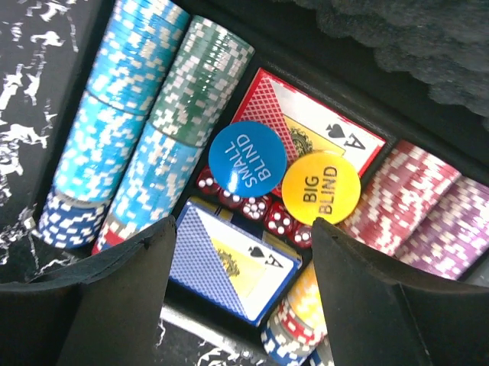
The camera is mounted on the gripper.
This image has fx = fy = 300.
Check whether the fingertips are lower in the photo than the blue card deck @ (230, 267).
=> no
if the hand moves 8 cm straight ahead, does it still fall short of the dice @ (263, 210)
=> no
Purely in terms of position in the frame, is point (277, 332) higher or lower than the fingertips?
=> lower
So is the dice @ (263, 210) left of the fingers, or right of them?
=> right
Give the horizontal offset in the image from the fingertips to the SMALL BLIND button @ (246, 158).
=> 0.2 cm to the right
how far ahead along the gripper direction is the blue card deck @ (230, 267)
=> approx. 1.4 cm
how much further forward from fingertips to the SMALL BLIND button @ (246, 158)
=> approx. 5.6 cm
